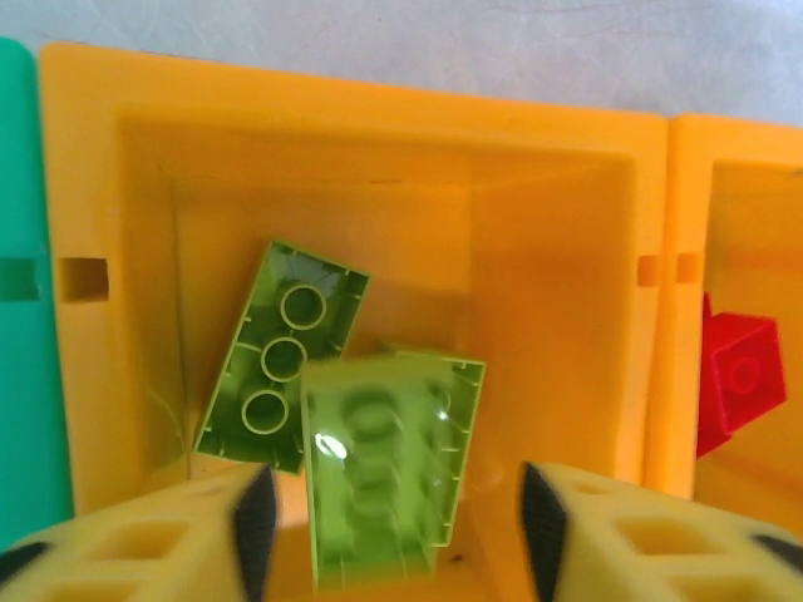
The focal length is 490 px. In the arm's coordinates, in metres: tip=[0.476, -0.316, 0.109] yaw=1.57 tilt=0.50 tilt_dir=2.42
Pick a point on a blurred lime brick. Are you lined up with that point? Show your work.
Blurred lime brick: at (389, 464)
Where the gripper would land: (356, 436)
Offset right in the picture ~ 0.009 m
Offset up in the picture ~ -0.009 m
Picture right, in the arm's axes = (cos(yaw), sin(yaw)) = (cos(1.57), sin(1.57)) = (0.001, 1.000)
Picture up, in the arm's axes = (-sin(yaw), cos(yaw)) = (-1.000, 0.001)
Move = offset right * picture right + offset up * picture up = 0.009 * (0.001, 1.000) + (-0.009) * (-1.000, 0.001) = (0.009, 0.009) m
New position = tip + move = (0.476, -0.316) + (0.009, 0.009) = (0.485, -0.307) m
Length of the move = sqrt(0.009**2 + 0.009**2) = 0.013 m
Lined up (within 0.02 m)? 0.013 < 0.02, so yes
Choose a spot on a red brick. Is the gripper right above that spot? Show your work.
Red brick: at (740, 376)
Where the gripper would land: (356, 436)
Offset right in the picture ~ 0.134 m
Offset up in the picture ~ 0.003 m
Picture right, in the arm's axes = (cos(yaw), sin(yaw)) = (cos(1.57), sin(1.57)) = (0.001, 1.000)
Picture up, in the arm's axes = (-sin(yaw), cos(yaw)) = (-1.000, 0.001)
Move = offset right * picture right + offset up * picture up = 0.134 * (0.001, 1.000) + 0.003 * (-1.000, 0.001) = (-0.003, 0.134) m
New position = tip + move = (0.476, -0.316) + (-0.003, 0.134) = (0.473, -0.182) m
Length of the move = sqrt((-0.003)**2 + 0.134**2) = 0.134 m
Lined up (within 0.02 m)? 0.134 >= 0.02, so no
